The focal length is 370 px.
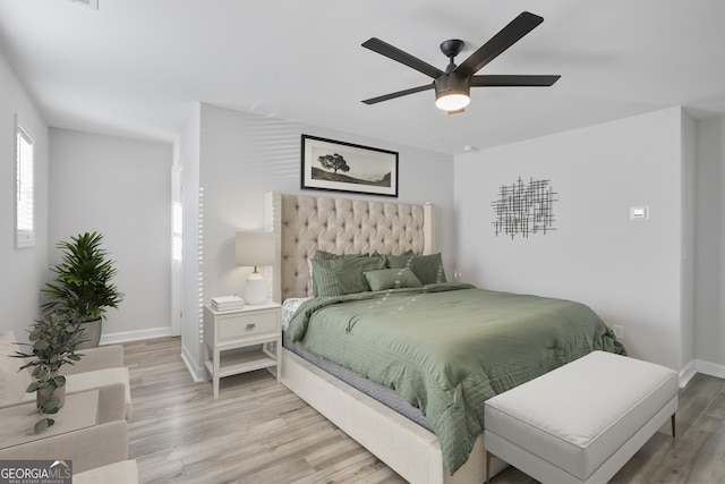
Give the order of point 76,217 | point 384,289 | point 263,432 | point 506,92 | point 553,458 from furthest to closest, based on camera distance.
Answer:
point 76,217 → point 384,289 → point 506,92 → point 263,432 → point 553,458

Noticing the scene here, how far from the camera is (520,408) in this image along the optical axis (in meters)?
1.71

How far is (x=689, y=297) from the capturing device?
11.0 feet

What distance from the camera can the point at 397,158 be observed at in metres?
4.43

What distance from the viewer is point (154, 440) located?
2270 mm

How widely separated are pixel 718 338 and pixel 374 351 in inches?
136

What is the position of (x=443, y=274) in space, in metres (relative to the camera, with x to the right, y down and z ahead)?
(0.90, 0.37, 4.07)

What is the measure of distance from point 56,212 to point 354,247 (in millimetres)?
3228

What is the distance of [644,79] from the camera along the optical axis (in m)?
2.63

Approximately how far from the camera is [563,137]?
154 inches

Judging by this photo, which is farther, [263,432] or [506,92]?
[506,92]

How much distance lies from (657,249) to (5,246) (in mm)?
5076

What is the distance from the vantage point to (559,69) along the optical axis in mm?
2473

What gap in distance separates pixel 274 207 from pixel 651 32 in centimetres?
289

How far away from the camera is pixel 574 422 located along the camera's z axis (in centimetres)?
162

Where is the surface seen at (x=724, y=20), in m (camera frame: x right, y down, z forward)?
(1.88, -1.15, 1.90)

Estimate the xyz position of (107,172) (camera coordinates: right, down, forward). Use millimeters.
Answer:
(-2930, -793, 4191)

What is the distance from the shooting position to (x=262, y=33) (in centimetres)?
208

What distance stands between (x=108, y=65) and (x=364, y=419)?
2.85 m

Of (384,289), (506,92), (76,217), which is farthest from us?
(76,217)

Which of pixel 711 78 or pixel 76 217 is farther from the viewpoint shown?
pixel 76 217

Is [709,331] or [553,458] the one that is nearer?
[553,458]

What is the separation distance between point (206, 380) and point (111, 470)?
83.2 inches
